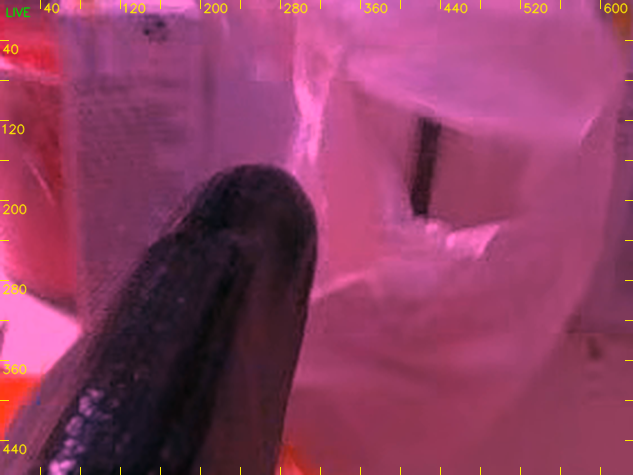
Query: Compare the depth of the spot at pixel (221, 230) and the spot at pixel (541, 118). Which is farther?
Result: The spot at pixel (541, 118)
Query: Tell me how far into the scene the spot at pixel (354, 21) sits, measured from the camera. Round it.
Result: 18 cm
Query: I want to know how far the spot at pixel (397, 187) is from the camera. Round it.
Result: 19 cm
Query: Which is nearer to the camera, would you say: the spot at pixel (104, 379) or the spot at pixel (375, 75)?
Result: The spot at pixel (104, 379)
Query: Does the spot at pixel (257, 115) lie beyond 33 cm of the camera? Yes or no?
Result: No
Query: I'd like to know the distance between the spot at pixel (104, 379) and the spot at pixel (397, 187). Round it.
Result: 13 cm
